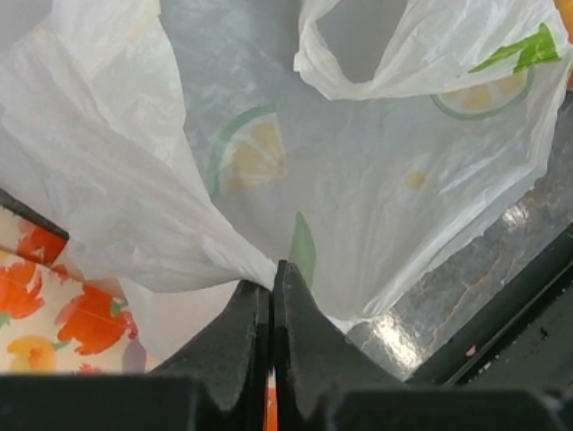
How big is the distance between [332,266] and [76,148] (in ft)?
0.611

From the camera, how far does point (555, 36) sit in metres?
0.278

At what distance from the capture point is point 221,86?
1.204ft

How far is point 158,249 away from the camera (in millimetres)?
152

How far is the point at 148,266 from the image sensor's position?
0.155 meters

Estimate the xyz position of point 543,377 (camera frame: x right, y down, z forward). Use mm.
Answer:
(197, 124, 433)

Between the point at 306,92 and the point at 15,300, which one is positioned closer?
the point at 15,300

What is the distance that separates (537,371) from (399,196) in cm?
21.5

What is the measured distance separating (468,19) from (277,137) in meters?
0.142

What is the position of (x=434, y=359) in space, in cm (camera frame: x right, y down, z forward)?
(10.8, 10.6, 41.6)

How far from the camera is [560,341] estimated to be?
17.31 inches

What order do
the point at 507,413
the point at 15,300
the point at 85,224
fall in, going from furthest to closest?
the point at 15,300
the point at 85,224
the point at 507,413

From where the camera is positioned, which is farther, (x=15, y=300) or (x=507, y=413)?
(x=15, y=300)

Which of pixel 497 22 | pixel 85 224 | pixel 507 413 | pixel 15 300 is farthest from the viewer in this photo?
pixel 15 300

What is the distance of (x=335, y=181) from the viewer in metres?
0.353

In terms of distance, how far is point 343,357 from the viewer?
88mm

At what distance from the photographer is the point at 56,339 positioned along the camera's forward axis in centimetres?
30.7

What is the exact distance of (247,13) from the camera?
36.8cm

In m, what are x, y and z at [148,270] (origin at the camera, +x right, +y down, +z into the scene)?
(-0.038, 0.015, 0.156)

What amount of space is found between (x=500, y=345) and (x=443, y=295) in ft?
0.216

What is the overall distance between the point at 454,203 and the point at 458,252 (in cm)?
12.9

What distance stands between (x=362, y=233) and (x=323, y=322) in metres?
0.220

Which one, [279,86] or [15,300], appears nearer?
[15,300]
